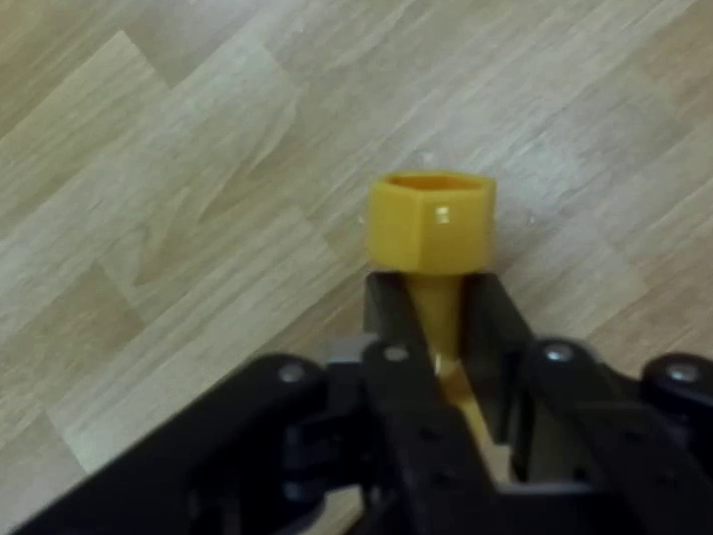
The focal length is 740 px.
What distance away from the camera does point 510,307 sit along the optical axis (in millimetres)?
153

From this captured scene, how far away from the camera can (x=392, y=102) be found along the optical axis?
0.214 m

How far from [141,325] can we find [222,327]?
2.6cm

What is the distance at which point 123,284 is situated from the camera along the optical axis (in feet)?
0.748

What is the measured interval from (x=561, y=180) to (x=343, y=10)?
3.16 inches

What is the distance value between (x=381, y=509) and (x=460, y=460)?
12 mm

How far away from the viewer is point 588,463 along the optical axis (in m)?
0.102

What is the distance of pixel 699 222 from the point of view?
0.665ft

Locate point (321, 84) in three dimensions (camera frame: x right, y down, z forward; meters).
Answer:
(-0.011, -0.055, 0.217)

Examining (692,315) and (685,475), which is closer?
(685,475)

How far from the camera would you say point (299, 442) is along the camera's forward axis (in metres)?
0.119

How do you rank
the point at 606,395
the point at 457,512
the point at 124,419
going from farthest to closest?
the point at 124,419 > the point at 606,395 > the point at 457,512

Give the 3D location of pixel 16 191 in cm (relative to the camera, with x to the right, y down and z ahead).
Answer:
(-11.1, -2.5, 23.3)

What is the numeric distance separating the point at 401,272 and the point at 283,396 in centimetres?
6.1

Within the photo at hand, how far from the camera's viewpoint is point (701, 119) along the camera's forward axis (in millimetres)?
202

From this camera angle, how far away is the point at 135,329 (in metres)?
0.228

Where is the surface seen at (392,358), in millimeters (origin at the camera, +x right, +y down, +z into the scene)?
(6, 16, 128)

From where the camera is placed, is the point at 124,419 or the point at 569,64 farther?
the point at 124,419

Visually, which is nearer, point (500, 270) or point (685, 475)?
point (685, 475)

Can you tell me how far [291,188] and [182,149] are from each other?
0.037m

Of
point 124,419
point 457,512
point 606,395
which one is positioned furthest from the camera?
point 124,419

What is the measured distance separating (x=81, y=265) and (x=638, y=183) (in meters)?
0.167

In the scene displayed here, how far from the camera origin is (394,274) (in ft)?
0.541
